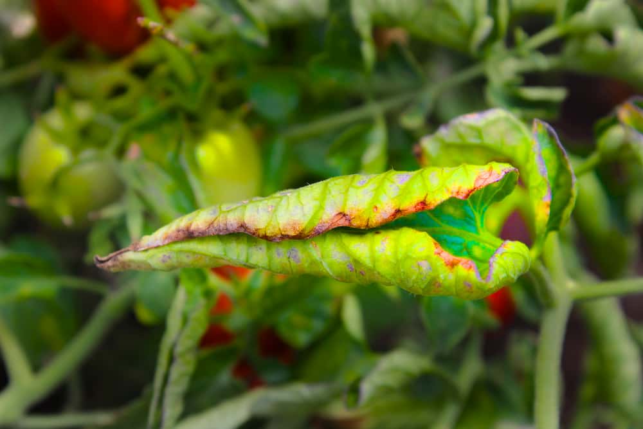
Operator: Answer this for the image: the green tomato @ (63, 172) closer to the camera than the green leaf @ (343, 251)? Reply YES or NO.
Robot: NO
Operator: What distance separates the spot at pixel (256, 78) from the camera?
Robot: 42.4 cm
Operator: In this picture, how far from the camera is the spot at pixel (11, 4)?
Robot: 44.6 cm
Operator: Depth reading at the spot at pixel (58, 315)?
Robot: 45.1 cm
